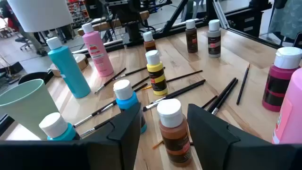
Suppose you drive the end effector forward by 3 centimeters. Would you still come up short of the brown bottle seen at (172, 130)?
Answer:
Yes.
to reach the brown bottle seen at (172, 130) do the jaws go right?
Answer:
Yes.
